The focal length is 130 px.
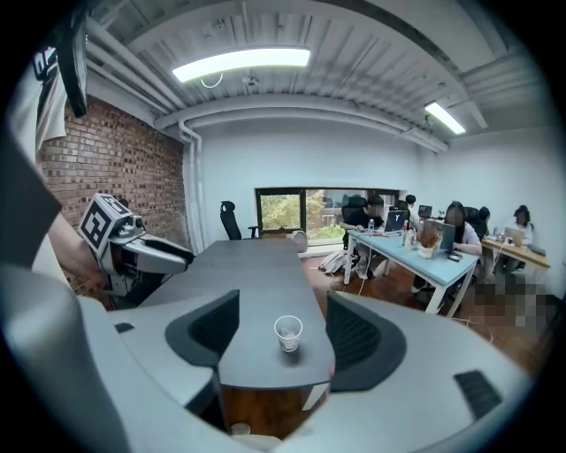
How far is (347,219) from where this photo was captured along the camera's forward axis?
6.290 ft

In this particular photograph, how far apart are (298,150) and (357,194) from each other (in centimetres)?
158.9

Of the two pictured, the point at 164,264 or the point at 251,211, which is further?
the point at 251,211

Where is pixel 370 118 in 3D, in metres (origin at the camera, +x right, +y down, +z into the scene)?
(1.344, -1.658, 1.498)

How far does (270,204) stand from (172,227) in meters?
1.783

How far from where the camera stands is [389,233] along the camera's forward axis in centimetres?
125.2

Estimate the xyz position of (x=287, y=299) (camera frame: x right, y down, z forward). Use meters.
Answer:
(0.023, 0.314, 0.527)

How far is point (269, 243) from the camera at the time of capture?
1226mm

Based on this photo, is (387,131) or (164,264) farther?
(387,131)

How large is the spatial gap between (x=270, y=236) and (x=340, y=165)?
1.940 meters

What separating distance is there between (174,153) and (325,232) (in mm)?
3313

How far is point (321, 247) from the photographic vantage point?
276.4 cm

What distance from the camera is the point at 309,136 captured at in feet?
7.084

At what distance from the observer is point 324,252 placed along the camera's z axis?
255.1 cm

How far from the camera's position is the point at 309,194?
8.363ft

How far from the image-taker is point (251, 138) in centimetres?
208.1

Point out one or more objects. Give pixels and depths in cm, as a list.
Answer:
- cup (289, 333): 32.4 cm

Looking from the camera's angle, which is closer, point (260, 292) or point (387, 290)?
point (260, 292)
